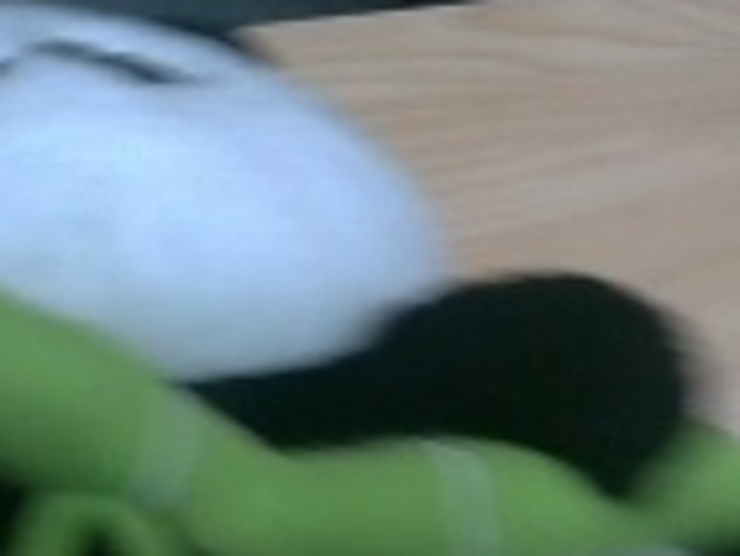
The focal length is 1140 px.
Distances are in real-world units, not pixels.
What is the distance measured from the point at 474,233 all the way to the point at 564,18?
0.327 feet

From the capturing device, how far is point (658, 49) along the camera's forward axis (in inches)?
14.56

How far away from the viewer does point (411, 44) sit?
1.147ft

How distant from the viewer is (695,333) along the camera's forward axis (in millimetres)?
301

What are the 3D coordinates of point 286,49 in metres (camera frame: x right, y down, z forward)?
(-0.025, -0.066, 0.336)

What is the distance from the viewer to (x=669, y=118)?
1.148ft

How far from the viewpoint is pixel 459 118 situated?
0.333 metres

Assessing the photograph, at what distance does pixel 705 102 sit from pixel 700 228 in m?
0.051

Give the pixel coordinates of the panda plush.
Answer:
(154, 511)

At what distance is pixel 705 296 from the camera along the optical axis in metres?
0.310

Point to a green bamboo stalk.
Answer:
(259, 474)

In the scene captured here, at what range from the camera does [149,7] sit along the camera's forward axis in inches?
50.55

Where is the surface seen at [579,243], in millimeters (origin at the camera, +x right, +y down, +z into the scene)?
(54, -8, 312)

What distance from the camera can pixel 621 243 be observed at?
31.5 cm
